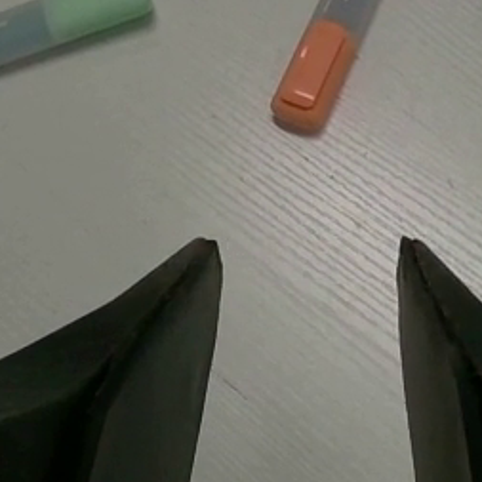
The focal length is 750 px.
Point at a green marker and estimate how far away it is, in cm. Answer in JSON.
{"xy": [113, 0], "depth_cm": 32.7}
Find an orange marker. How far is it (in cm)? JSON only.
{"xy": [307, 92], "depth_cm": 30.9}
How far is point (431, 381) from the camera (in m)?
0.106
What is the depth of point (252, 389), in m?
0.286
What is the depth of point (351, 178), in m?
0.314
